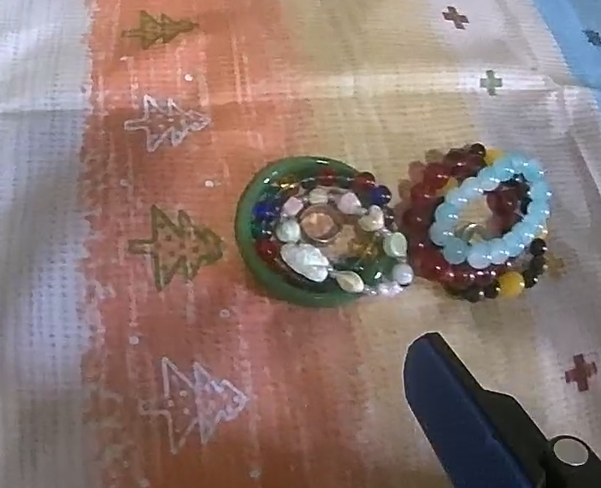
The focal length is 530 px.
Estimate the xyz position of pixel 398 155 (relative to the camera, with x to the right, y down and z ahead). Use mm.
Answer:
(52, -45, 268)

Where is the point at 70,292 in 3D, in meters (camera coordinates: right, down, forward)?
(-0.095, 0.022, 0.205)

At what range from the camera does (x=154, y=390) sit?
0.648 ft

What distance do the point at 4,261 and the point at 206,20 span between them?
0.578 ft

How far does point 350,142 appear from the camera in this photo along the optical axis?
0.266m

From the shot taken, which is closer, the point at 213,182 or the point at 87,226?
the point at 87,226

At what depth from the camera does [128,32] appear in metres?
0.267

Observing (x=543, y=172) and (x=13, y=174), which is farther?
(x=543, y=172)

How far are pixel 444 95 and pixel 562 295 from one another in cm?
12.9

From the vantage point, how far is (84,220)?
0.219 m

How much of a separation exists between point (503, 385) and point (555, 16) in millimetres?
282

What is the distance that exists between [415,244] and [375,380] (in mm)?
67

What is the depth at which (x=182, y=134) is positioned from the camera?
249mm

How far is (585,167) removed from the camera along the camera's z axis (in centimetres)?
29.0

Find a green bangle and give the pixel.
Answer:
[256, 264]

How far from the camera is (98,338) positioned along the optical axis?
20.1 cm

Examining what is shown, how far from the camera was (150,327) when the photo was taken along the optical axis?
0.684ft
